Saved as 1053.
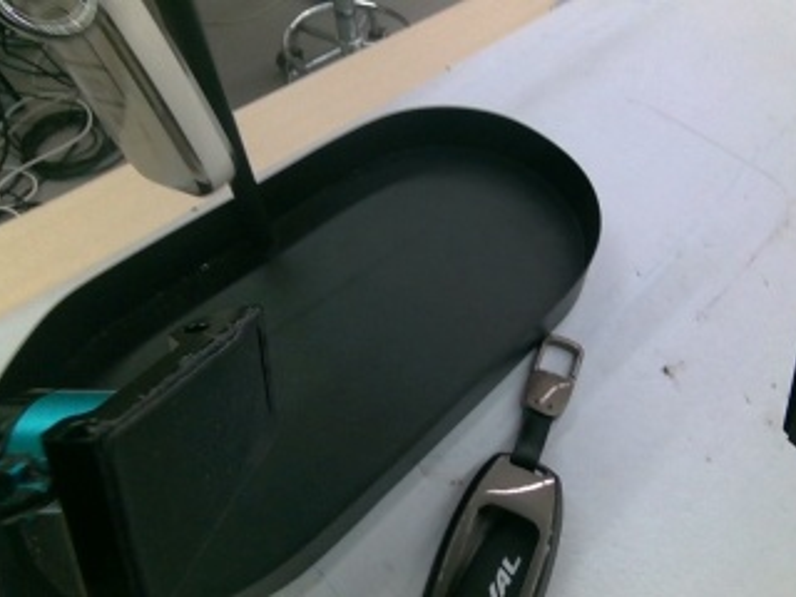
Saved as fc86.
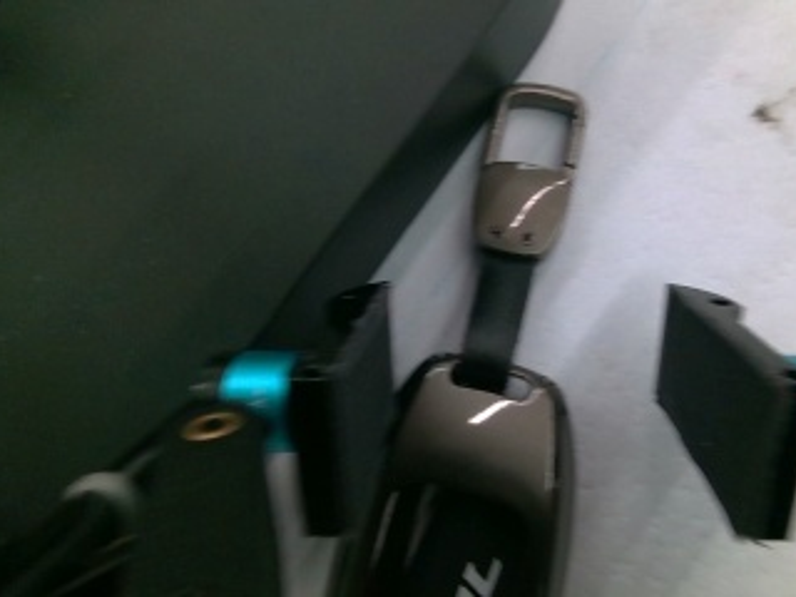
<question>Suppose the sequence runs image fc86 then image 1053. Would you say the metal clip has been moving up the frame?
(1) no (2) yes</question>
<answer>1</answer>
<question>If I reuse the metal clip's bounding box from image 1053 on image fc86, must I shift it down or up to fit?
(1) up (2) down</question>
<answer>1</answer>
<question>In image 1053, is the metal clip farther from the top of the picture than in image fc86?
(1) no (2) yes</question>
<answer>2</answer>
